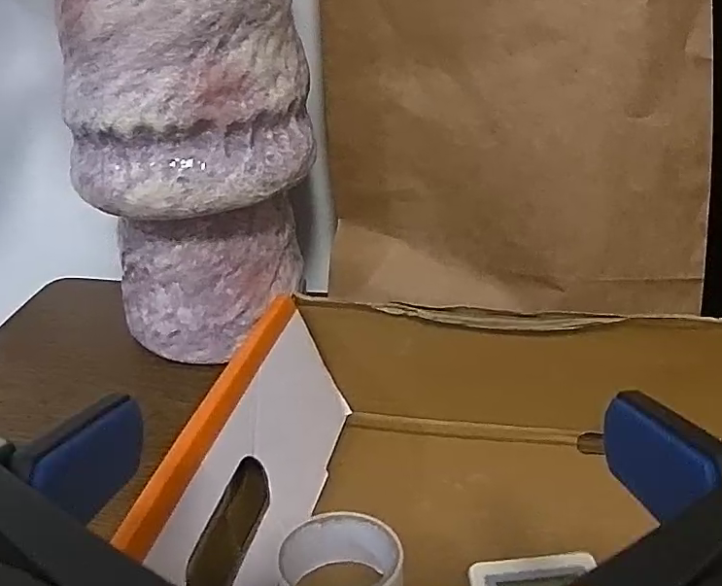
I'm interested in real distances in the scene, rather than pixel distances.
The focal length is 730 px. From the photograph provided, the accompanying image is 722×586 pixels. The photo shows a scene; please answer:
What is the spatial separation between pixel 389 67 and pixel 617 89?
0.117 m

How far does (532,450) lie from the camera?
0.319 m

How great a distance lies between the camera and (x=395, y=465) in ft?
1.038

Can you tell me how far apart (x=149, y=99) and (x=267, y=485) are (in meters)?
0.175

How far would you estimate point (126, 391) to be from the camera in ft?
1.237

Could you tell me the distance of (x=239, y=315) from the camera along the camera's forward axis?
1.260 ft

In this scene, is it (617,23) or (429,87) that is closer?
(617,23)

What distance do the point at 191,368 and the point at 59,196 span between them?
199 millimetres

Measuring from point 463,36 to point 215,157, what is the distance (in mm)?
134

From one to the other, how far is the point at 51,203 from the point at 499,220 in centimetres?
33.6

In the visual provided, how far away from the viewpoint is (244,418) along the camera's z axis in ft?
0.853

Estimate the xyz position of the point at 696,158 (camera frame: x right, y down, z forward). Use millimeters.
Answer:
(165, -63, 326)

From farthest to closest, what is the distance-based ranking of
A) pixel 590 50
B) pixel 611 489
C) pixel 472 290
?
pixel 472 290 → pixel 590 50 → pixel 611 489

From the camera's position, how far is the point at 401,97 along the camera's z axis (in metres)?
0.362

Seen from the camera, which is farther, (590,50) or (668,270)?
(668,270)

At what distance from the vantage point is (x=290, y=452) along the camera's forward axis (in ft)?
0.930

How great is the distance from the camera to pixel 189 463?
22.4 centimetres

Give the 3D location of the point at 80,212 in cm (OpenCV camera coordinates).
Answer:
(-20.6, -5.6, 50.3)

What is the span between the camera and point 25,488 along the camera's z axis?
8.4 centimetres

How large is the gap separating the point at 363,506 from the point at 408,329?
78mm

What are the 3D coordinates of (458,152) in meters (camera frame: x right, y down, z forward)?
(0.049, -0.070, 0.358)

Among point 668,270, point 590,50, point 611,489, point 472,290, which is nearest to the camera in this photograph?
point 611,489

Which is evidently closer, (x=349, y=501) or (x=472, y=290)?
(x=349, y=501)
